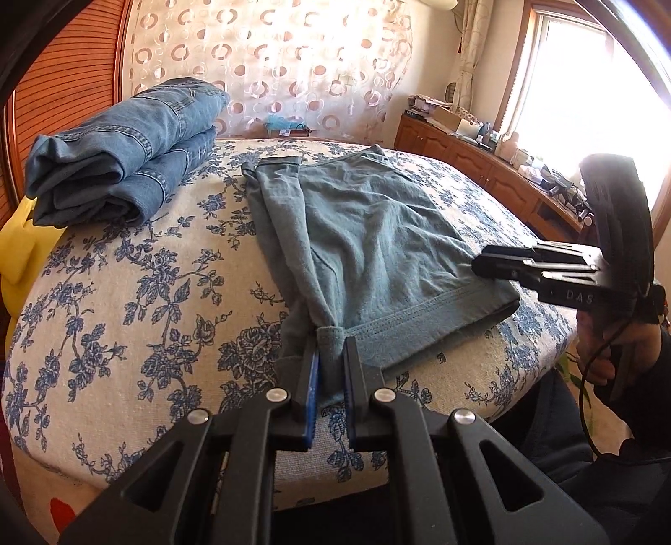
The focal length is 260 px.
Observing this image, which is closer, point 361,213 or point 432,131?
point 361,213

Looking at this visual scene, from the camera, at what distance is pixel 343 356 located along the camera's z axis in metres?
0.102

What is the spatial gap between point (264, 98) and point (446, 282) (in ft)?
6.870

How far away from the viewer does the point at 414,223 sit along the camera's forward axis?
0.775 ft

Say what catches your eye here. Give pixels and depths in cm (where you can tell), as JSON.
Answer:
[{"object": "wooden dresser", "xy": [482, 168], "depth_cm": 133.4}, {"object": "blue floral bedspread", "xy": [126, 302], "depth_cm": 13.0}, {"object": "yellow cloth", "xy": [17, 256]}]

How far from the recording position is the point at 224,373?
0.119 meters

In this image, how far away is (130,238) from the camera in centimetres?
17.3

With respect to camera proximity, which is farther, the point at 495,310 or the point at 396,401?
the point at 495,310

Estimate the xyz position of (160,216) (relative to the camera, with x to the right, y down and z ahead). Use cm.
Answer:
(-16.6, -6.0, 20.1)

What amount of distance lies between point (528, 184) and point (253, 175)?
1468 mm

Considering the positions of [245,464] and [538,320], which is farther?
[538,320]

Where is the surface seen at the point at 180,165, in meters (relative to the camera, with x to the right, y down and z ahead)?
(-0.161, -0.119, 0.217)

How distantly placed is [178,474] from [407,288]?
0.541 ft

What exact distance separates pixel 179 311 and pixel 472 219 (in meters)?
0.359

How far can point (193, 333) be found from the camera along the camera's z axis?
13.1 centimetres

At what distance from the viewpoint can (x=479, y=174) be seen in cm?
136.8

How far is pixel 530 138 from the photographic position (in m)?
1.345

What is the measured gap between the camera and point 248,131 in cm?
175.1
